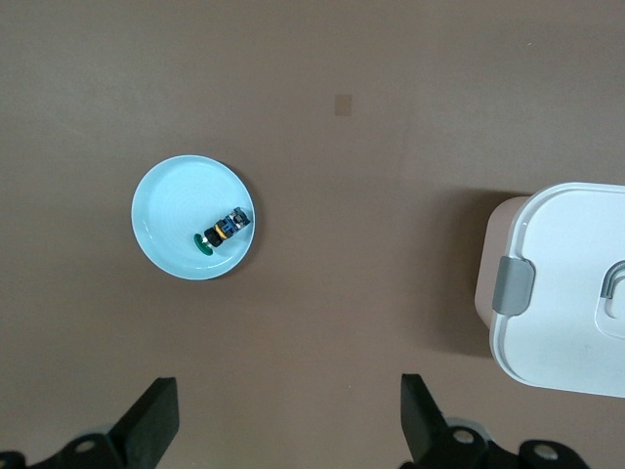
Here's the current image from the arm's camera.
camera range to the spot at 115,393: 63.2 cm
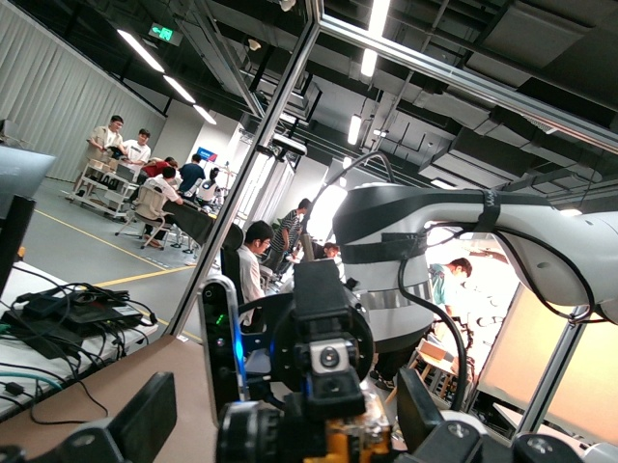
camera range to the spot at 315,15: 119.6 cm
